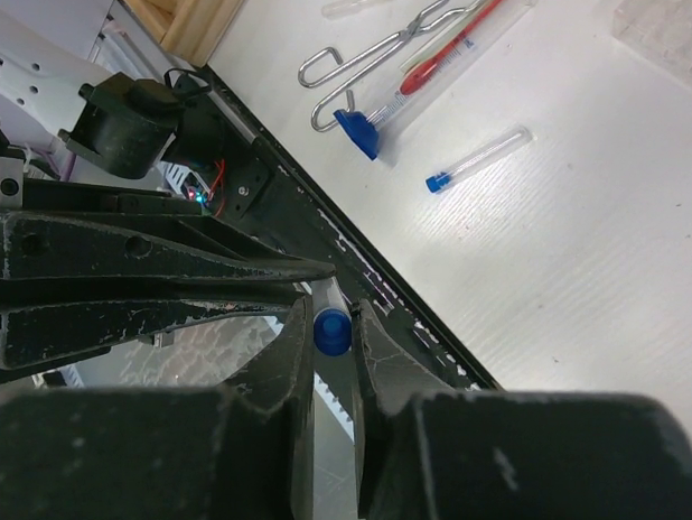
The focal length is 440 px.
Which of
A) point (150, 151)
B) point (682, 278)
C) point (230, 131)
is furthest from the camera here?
point (230, 131)

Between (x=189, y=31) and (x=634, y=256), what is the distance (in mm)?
479

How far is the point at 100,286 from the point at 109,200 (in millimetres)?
43

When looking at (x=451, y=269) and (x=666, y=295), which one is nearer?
(x=666, y=295)

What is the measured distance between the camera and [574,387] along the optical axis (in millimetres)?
312

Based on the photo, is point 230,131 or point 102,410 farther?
point 230,131

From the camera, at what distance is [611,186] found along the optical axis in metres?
0.300

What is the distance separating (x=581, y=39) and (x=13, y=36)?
0.427 meters

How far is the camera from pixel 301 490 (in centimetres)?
6.6

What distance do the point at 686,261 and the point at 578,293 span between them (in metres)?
0.066

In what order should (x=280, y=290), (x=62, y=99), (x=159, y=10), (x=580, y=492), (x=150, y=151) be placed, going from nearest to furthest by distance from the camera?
(x=580, y=492), (x=280, y=290), (x=62, y=99), (x=150, y=151), (x=159, y=10)

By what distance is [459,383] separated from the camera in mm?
353

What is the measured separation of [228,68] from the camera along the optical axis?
49.3 cm

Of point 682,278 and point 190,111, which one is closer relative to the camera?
point 682,278

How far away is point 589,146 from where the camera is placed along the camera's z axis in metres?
0.308

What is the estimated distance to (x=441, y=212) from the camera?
0.364 meters

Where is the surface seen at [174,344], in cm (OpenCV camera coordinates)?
(-21.0, 10.3, 53.1)

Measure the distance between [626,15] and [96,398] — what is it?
380 mm

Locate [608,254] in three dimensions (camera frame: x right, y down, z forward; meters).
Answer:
(0.181, -0.004, 0.302)

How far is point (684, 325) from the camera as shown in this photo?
28.0cm

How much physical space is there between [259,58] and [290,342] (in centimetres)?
44.3

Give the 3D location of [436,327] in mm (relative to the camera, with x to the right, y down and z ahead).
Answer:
(75, 56, 365)

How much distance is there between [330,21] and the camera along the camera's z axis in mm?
421
